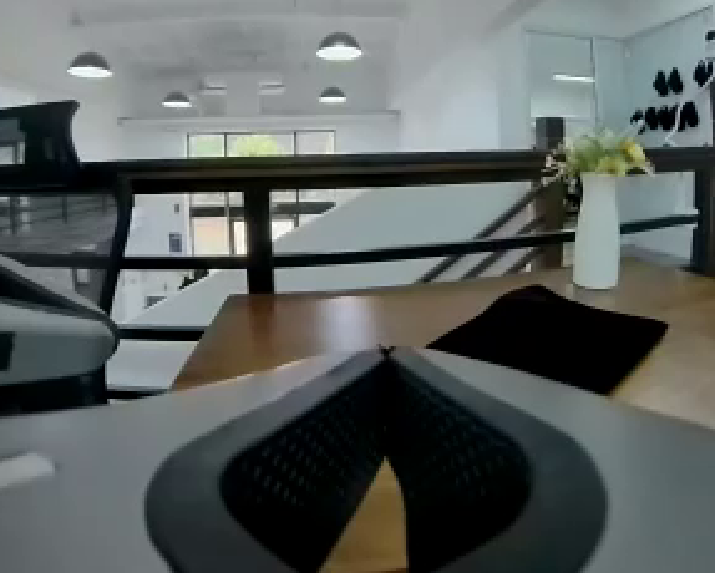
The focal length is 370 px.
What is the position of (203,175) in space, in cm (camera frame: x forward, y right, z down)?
(79.1, -34.9, -23.2)

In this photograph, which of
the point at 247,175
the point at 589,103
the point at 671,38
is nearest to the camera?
the point at 247,175

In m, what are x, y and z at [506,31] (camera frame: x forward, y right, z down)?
(2.904, 1.467, -2.416)

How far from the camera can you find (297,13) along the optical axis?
4.313m

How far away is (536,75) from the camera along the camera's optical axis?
3206 millimetres

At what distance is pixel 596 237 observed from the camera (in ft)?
2.271

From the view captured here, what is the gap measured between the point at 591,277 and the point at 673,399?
40.6 centimetres

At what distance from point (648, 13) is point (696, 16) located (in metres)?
0.544

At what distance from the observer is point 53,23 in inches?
150.10

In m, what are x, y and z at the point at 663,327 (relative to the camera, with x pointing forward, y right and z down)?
(0.502, 0.469, 0.094)

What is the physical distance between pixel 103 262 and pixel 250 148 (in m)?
5.456

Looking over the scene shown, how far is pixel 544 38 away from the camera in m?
3.069

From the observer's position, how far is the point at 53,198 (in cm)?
64.3

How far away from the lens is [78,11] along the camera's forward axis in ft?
12.151

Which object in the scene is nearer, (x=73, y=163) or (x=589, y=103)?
(x=73, y=163)

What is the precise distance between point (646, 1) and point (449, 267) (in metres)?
3.516

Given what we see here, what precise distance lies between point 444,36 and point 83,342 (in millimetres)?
4571

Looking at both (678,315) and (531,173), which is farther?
(531,173)

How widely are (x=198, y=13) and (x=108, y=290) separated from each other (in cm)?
521.1

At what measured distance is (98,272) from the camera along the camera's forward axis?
2.197ft

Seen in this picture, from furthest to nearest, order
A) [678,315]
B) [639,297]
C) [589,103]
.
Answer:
[589,103] > [639,297] > [678,315]

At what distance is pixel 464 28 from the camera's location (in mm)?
3044
